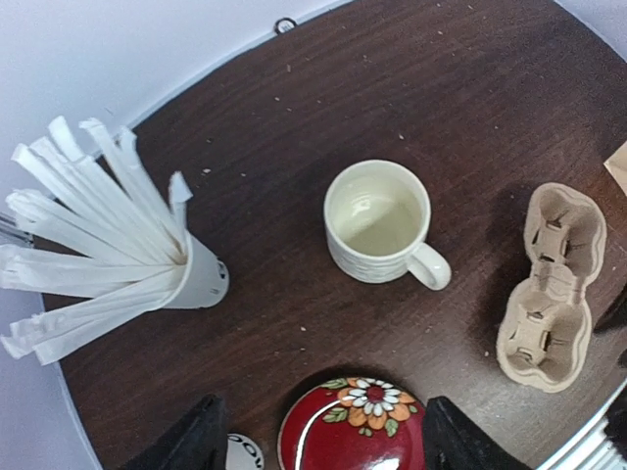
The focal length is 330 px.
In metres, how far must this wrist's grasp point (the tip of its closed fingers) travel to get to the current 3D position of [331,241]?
0.200

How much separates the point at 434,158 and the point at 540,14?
1.407ft

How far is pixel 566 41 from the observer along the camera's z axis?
0.393 metres

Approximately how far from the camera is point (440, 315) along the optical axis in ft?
1.046

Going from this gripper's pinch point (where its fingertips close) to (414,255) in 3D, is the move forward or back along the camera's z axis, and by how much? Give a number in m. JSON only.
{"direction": "forward", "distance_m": 0.177}

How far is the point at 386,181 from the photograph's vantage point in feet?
0.976

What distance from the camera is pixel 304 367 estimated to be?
12.78 inches

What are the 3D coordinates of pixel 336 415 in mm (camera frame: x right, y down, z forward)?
(14, 171, 299)

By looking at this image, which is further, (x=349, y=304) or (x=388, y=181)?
(x=349, y=304)

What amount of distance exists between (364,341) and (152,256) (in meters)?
0.219

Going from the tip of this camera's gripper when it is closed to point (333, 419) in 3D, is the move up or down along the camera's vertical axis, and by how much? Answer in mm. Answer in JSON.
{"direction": "down", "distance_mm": 122}

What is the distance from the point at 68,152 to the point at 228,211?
0.683 feet

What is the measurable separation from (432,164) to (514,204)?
0.109 meters

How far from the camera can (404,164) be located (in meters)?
0.369

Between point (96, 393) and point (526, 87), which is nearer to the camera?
point (96, 393)

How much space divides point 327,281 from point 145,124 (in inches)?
15.23

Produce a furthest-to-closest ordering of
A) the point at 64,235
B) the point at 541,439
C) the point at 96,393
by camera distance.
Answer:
1. the point at 96,393
2. the point at 541,439
3. the point at 64,235

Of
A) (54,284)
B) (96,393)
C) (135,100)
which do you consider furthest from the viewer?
(135,100)

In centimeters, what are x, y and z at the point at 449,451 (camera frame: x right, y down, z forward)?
(3.3, 5.4, 7.1)

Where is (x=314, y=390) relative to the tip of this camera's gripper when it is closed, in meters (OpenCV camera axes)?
(-0.008, 0.088, 0.206)

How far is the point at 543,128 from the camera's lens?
0.356 meters

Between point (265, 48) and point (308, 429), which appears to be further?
point (265, 48)

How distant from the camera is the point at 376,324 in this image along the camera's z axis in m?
0.327

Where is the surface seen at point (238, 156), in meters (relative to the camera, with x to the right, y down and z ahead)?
(-0.108, -0.114, 0.406)

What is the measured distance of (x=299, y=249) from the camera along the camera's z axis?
14.17 inches

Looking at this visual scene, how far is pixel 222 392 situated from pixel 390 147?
34.2 cm

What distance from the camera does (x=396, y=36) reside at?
1.411ft
